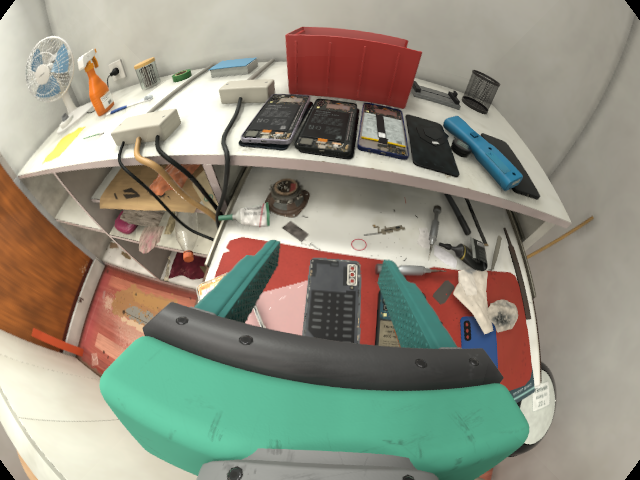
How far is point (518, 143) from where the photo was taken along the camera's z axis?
0.389m

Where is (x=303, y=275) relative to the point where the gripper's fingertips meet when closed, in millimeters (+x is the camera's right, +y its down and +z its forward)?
(-32, 28, 108)

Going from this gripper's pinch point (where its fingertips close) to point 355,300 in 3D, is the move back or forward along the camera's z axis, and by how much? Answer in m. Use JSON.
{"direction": "forward", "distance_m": 0.091}

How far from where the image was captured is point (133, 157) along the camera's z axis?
0.953 ft

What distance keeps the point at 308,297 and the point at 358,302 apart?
66mm

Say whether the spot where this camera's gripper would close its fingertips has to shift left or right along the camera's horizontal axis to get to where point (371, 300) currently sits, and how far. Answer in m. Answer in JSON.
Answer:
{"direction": "right", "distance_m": 0.059}

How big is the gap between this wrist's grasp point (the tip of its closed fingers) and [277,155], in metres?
0.163

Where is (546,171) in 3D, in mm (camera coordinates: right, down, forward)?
(970, -293, 634)

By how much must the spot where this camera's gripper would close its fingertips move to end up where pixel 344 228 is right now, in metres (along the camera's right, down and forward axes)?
(0.029, -0.038, 0.155)

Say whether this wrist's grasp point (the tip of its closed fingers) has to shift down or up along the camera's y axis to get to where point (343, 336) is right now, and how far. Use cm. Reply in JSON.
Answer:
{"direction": "down", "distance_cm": 9.9}

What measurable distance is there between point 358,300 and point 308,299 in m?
0.066

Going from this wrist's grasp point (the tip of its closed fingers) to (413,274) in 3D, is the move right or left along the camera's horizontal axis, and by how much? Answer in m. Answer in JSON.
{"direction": "right", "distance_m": 0.124}

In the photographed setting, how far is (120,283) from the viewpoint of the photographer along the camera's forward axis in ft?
3.040

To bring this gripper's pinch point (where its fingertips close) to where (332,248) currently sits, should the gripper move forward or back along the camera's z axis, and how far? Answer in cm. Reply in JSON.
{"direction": "forward", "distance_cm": 13.5}

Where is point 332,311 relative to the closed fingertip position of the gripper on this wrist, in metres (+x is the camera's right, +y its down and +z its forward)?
(0.007, 0.071, 0.082)

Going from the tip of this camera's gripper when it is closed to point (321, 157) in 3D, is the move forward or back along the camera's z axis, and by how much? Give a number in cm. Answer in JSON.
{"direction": "forward", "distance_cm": 7.7}

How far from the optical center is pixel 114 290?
901 millimetres

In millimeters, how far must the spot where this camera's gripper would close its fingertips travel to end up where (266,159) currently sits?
167

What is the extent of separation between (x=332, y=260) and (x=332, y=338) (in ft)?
0.357

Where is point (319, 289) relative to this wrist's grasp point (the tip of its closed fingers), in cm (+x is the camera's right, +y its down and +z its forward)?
(-1.0, 4.5, 9.7)
